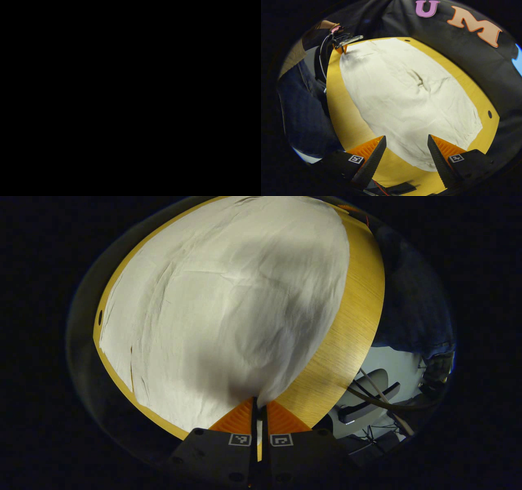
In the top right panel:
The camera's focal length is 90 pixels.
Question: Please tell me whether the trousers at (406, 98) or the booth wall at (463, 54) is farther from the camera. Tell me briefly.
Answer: Looks like the booth wall.

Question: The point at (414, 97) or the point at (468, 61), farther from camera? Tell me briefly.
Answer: The point at (468, 61), I'd say.

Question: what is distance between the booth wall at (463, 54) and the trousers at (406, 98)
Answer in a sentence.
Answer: I get 0.522 m.

